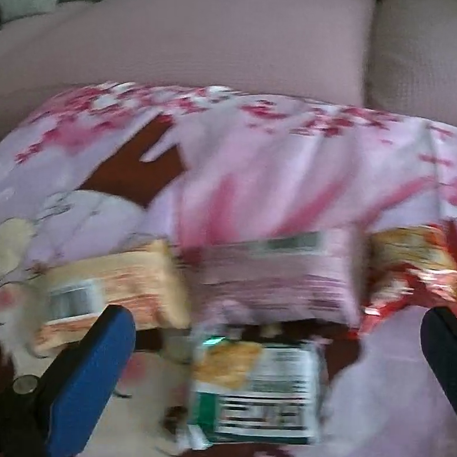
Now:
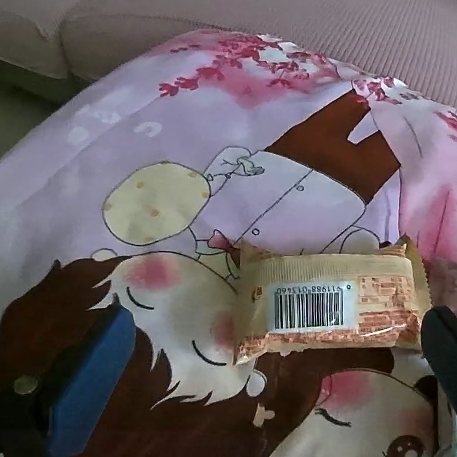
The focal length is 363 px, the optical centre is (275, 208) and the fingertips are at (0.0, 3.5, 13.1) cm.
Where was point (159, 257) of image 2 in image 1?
[6, 287]
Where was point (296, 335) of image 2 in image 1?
[63, 325]
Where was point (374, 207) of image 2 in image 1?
[155, 213]
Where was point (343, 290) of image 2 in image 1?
[88, 286]
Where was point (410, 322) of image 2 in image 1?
[151, 304]
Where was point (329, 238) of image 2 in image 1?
[111, 247]
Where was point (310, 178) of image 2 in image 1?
[104, 202]
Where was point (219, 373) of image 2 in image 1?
[42, 363]
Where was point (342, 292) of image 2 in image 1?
[88, 287]
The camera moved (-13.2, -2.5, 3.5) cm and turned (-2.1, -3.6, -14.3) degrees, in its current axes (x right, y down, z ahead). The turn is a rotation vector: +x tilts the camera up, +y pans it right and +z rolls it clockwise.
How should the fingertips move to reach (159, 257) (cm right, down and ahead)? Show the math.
In image 1: (6, 287)
Lens distortion: too large to triangulate
Estimated depth: about 19.1 cm
Right of the camera: about -6.4 cm
Down from the camera: about 2.7 cm
From the fingertips = (right, down, depth) - fingertips = (-6.4, 2.7, 19.1) - (0.0, 3.5, 13.1) = (-6.4, -0.8, 6.0) cm
Is that point where the fingertips would close? no
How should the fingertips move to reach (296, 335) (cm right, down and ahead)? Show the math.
In image 1: (63, 325)
Lens distortion: too large to triangulate
Estimated depth: about 14.8 cm
Right of the camera: about 0.9 cm
Down from the camera: about 5.4 cm
From the fingertips = (right, down, depth) - fingertips = (0.9, 5.4, 14.8) - (0.0, 3.5, 13.1) = (0.9, 1.9, 1.7) cm
Is that point where the fingertips would close? no
